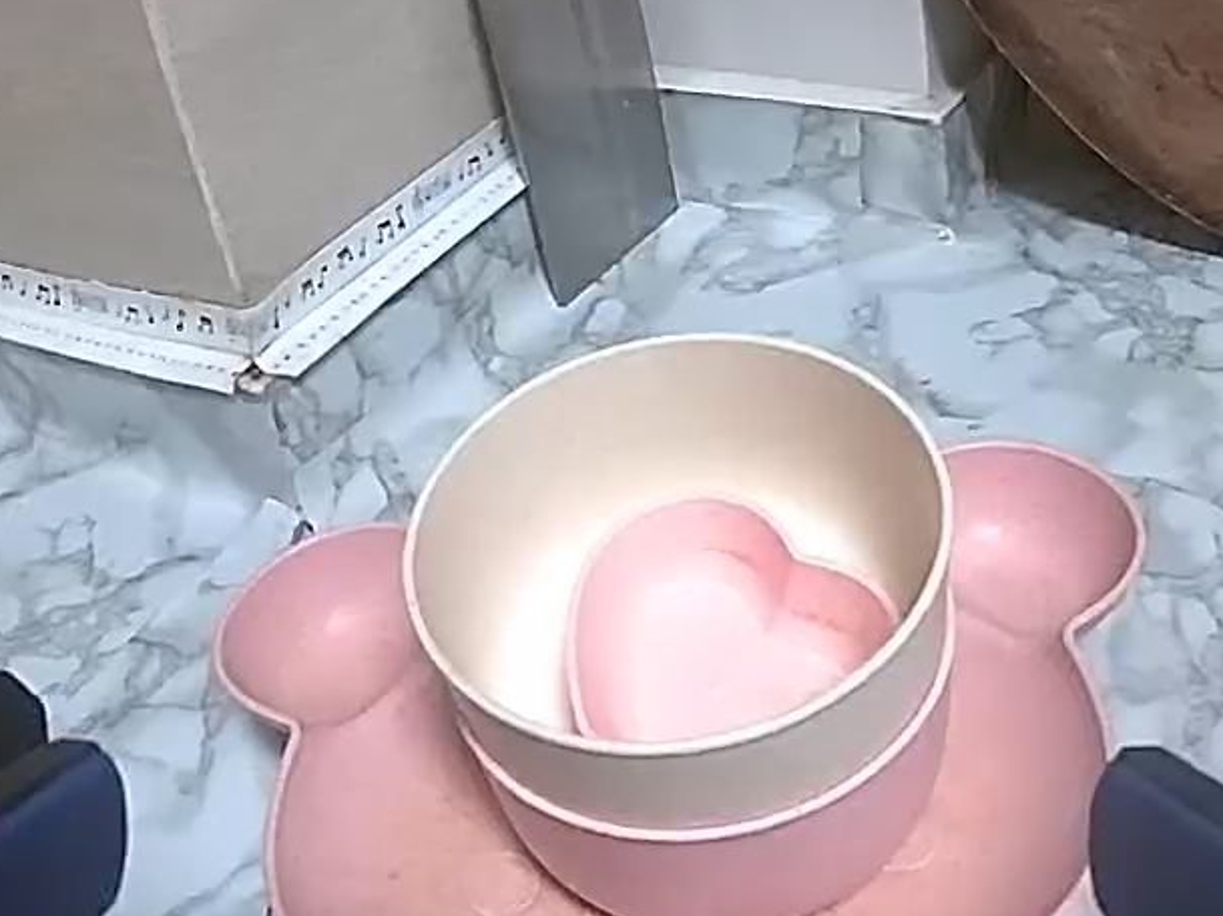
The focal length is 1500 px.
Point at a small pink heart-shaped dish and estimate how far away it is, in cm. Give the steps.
Position in the image: (717, 629)
Edge pixels: (565, 638), (876, 590)
Apparent size = √((876 - 565)² + (638 - 590)²) = 315 px
Real size ≈ 7.0 cm
Depth = focal length · real size / apparent size = 1500 · 7.0 / 315 = 33.3 cm
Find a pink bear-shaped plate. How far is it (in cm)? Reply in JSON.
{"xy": [426, 910], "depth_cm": 34.1}
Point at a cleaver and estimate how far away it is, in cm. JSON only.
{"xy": [567, 47], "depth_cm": 59.0}
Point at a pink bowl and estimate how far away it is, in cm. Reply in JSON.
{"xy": [727, 850], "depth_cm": 28.9}
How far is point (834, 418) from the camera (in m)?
0.326
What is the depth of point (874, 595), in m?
0.317
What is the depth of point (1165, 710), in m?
0.386
